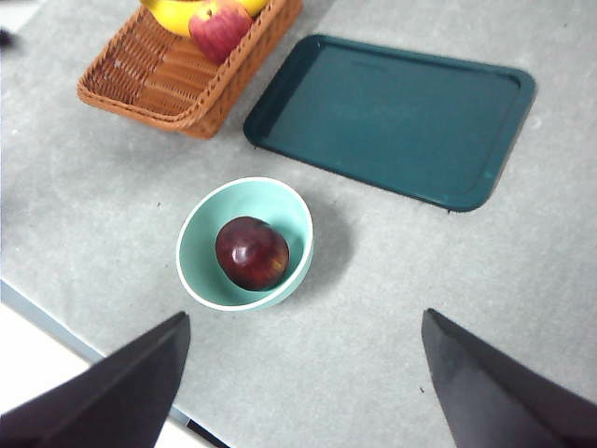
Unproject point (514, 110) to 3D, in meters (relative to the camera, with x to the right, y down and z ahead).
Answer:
(0.192, -0.103, 0.389)

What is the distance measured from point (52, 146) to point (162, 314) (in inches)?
12.28

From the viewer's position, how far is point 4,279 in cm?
47.4

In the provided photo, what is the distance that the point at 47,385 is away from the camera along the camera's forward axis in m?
0.40

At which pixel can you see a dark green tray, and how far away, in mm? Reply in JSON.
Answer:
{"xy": [392, 116], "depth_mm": 427}

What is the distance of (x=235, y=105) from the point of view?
0.50m

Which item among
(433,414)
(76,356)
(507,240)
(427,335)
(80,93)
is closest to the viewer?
(427,335)

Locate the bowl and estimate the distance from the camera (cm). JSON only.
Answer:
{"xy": [201, 225], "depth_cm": 38.9}

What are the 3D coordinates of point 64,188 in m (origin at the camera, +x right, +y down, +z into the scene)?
(-0.293, -0.042, 0.513)

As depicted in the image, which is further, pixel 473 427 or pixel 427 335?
pixel 427 335

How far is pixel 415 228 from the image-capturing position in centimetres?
37.1

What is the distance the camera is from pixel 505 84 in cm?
40.7

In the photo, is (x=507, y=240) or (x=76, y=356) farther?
(x=76, y=356)

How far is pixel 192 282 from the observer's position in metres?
0.35

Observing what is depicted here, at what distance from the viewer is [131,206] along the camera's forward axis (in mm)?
472

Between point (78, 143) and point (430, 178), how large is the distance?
44.0cm

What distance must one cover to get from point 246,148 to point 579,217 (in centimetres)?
32.1

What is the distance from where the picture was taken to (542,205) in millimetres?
350

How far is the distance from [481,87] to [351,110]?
129mm
